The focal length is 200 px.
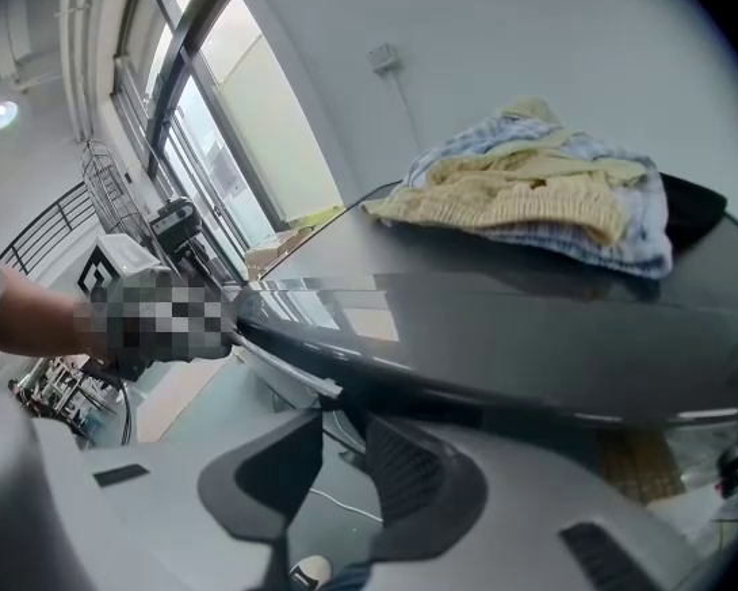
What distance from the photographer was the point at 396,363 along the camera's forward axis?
0.09 metres

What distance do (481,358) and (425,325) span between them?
3.9 centimetres

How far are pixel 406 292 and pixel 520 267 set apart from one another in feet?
0.21

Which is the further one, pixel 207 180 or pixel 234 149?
pixel 207 180

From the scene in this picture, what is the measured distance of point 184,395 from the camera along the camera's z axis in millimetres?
1304

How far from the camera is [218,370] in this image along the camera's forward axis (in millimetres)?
1451

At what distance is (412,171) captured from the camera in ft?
0.66

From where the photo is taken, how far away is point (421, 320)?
0.352 ft

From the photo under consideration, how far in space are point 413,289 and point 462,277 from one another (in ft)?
0.11

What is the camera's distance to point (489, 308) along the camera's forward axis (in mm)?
86

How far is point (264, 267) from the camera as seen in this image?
4.147 feet

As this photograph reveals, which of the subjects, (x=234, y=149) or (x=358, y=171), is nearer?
(x=358, y=171)

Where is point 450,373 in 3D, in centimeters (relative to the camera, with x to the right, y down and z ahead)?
(3.0, 2.8, 6.9)

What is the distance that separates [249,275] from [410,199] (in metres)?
1.58

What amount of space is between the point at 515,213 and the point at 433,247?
0.06 metres

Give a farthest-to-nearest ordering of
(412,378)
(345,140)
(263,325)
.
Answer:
(345,140) → (263,325) → (412,378)

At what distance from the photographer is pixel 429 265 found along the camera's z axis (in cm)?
13.5

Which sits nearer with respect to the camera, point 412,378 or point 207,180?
point 412,378

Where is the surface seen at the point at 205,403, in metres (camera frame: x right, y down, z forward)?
(-1.240, 0.824, 1.145)

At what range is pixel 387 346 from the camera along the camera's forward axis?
99 millimetres

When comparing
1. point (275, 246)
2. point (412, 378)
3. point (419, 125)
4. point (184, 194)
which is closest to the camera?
point (412, 378)

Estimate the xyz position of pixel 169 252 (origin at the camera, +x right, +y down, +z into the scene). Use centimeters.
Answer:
(-69.2, -16.5, 51.9)

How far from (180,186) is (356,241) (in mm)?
3242
